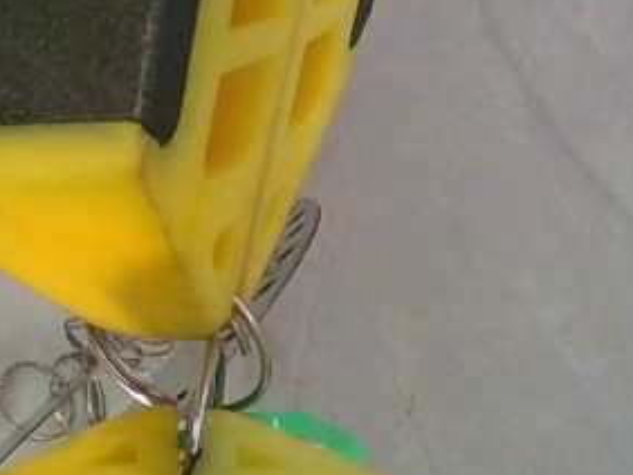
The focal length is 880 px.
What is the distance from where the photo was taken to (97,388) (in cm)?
24.1

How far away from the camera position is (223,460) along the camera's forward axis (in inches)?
3.21

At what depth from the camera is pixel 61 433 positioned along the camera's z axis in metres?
0.232

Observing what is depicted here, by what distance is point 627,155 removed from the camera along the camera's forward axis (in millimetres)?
411

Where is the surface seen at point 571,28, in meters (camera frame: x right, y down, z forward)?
(0.119, -0.100, 0.432)

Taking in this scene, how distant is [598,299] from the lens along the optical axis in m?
0.363

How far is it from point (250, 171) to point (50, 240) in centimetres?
2.0

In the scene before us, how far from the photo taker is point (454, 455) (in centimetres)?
29.8

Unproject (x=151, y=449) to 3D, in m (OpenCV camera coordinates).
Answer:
(-0.015, 0.019, 0.082)

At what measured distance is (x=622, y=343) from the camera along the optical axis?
35.9cm

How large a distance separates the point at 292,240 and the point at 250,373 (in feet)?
0.160

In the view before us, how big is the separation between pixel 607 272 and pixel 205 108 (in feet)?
1.080

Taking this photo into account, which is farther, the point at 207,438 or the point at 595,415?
the point at 595,415

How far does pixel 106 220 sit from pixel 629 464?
0.306m

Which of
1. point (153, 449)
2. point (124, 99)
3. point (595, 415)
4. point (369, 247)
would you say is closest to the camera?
point (124, 99)

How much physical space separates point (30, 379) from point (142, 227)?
0.183 m

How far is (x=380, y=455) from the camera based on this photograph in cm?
28.3

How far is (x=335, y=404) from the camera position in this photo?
28.2 centimetres

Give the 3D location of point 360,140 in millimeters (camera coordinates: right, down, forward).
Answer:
(15, -37, 332)

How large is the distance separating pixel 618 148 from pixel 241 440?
1.175 ft

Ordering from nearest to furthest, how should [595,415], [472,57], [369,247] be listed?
[369,247] → [595,415] → [472,57]

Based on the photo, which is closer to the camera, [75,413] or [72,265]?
[72,265]

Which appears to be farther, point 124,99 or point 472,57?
point 472,57
